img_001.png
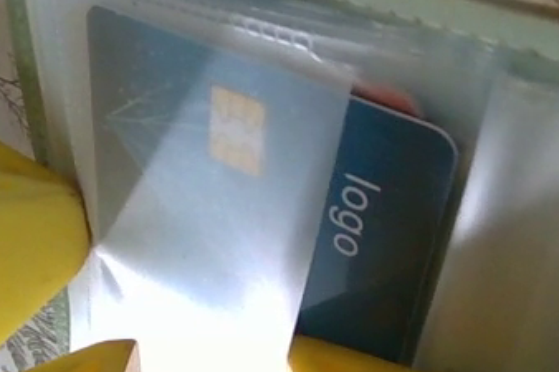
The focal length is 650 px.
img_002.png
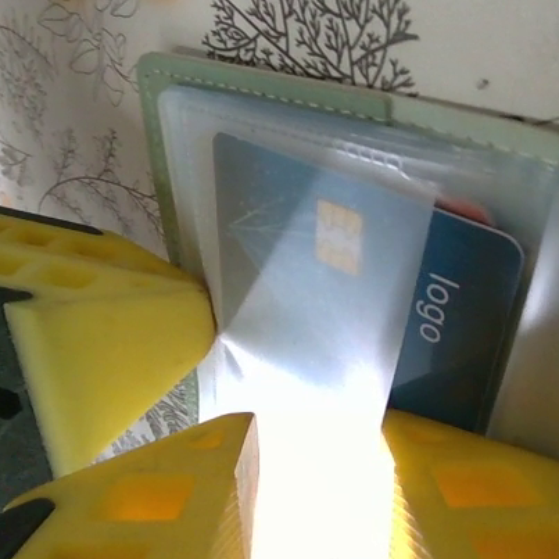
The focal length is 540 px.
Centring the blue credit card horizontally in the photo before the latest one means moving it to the left.
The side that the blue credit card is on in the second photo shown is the right.
